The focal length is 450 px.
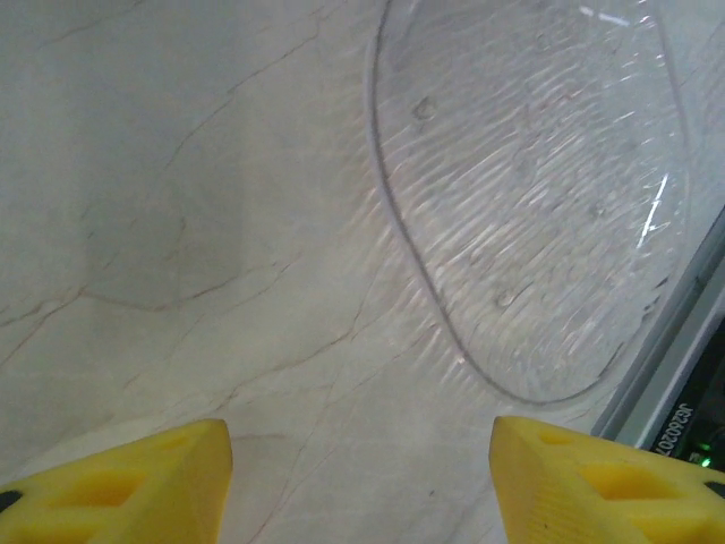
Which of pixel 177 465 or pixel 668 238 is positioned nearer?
pixel 177 465

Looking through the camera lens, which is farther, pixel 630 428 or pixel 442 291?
pixel 630 428

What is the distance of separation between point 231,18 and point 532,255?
12.0 centimetres

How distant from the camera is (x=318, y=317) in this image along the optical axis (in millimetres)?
113

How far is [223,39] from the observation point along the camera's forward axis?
98 mm

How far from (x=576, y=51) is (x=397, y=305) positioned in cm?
12.6

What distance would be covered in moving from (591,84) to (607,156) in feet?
0.098

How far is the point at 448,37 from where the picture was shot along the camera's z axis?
13.4cm

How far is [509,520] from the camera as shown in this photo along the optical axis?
85 millimetres

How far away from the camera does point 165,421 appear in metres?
0.094

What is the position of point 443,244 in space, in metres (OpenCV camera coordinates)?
(0.026, -0.009, 0.135)

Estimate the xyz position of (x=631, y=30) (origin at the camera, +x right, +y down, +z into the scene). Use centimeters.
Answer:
(11.9, -10.5, 19.0)

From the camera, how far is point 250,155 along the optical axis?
10.2cm

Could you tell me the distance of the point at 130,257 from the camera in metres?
0.090

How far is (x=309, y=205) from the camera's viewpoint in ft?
0.364

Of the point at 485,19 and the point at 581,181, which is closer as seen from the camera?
the point at 485,19

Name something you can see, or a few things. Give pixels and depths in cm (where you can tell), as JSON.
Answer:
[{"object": "desk", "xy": [169, 171], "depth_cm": 9.3}, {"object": "clear plate", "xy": [532, 204]}]

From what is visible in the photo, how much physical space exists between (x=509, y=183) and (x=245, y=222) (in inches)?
3.65
